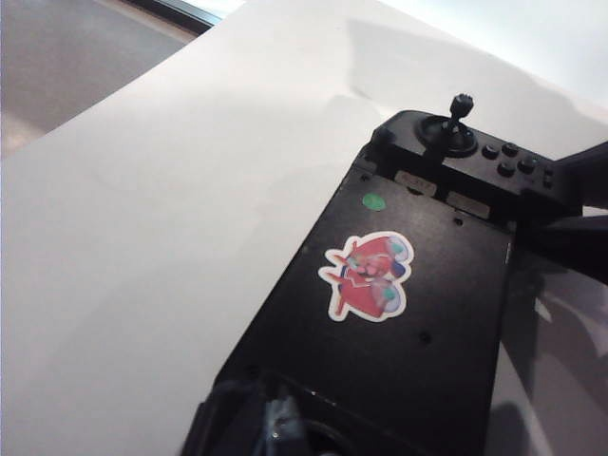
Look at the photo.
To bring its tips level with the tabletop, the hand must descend 5.7 cm.
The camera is 15.4 cm above the tabletop.
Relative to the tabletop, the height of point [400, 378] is 3.0 cm.
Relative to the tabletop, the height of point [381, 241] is 2.9 cm.
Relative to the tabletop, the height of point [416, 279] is 2.9 cm.
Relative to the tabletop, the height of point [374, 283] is 2.9 cm.
